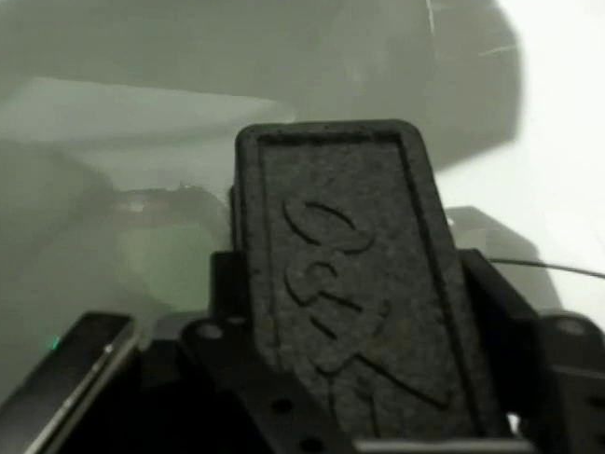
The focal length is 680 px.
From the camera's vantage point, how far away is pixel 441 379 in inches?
5.36

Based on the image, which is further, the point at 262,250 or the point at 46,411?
the point at 262,250

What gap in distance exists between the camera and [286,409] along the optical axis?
94mm

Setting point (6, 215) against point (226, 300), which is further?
point (6, 215)

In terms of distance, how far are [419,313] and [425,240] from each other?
0.74 inches

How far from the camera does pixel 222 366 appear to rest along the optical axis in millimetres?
108

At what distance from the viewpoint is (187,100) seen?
26.9 cm

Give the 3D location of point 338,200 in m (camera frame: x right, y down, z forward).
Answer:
(0.008, -0.006, 0.162)

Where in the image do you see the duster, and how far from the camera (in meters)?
[358,289], 0.146 meters

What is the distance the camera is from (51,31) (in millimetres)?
285

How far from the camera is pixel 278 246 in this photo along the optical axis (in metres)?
0.152

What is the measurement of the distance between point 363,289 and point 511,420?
0.038 m

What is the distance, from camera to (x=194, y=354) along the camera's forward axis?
115 millimetres

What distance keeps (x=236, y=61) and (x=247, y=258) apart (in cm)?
15.6

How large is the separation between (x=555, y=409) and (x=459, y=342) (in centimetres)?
4.1

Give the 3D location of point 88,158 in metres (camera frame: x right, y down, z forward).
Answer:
(-0.079, -0.025, 0.245)

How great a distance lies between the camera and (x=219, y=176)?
0.808 feet

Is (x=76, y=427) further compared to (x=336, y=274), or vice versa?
(x=336, y=274)
